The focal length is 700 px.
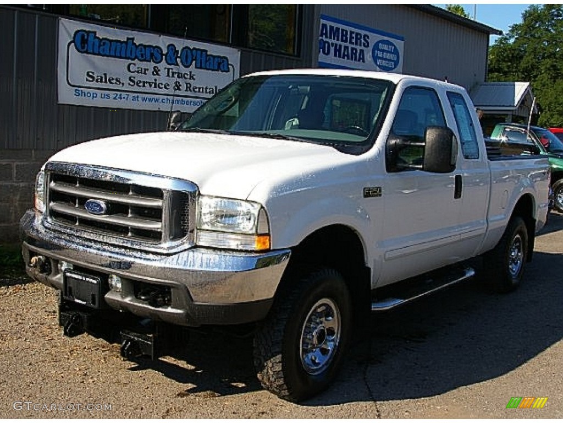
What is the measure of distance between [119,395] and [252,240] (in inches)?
54.5

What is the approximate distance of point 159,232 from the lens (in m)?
3.91

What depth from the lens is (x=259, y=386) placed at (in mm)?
4598

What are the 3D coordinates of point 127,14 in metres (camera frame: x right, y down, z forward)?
(-1.99, -2.54, 9.01)

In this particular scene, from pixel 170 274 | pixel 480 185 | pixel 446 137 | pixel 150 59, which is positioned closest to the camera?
pixel 170 274

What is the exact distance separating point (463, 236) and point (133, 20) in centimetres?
534

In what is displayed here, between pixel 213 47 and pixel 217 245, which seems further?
pixel 213 47

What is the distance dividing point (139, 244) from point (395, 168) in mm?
1948

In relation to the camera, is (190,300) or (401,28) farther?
(401,28)

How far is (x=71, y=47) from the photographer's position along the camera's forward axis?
8305 mm

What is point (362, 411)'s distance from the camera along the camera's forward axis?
430 centimetres

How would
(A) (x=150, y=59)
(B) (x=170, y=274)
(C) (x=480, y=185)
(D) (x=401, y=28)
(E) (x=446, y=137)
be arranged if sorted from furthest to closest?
(D) (x=401, y=28)
(A) (x=150, y=59)
(C) (x=480, y=185)
(E) (x=446, y=137)
(B) (x=170, y=274)

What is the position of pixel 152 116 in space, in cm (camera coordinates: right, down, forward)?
(-175, -129, 948)

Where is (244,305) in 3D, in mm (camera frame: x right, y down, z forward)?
(-205, 520, 3852)

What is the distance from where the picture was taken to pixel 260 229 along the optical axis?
150 inches

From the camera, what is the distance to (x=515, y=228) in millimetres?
7492

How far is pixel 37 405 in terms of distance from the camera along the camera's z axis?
4.13 meters

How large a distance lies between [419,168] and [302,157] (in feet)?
3.61

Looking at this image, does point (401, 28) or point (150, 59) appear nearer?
point (150, 59)

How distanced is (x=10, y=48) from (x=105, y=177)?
4.35m

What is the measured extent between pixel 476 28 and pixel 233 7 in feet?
43.5

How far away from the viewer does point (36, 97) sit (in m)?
8.03

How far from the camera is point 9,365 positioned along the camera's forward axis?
4.74 meters
